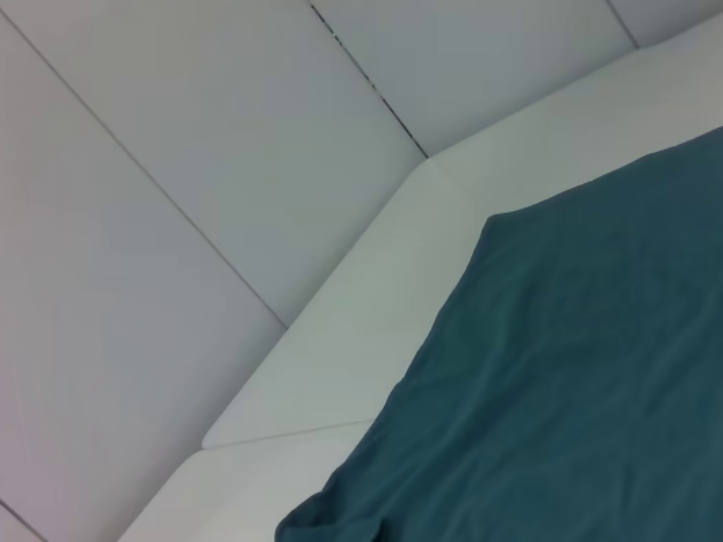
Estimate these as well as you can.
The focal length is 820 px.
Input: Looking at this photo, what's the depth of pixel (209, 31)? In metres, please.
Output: Around 1.082 m.
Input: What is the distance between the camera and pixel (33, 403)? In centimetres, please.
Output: Close to 89.4 cm.
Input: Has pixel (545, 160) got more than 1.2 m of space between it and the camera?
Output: no
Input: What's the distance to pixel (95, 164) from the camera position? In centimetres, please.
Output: Looks like 96.6 cm.
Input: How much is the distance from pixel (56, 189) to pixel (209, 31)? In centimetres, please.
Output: Looks like 30.3 cm.
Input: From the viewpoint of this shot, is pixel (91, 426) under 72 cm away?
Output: no
